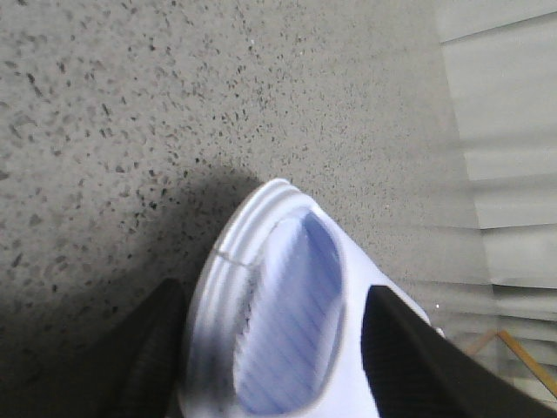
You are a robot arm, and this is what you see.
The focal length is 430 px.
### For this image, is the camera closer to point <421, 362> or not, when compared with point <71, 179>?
Yes

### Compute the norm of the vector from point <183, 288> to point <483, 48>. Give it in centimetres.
55.0

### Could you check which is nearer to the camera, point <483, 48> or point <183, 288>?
point <183, 288>

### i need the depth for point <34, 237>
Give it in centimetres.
10.8

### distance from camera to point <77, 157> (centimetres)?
11.9

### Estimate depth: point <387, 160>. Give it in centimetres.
34.8

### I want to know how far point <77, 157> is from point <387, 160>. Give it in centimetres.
27.1

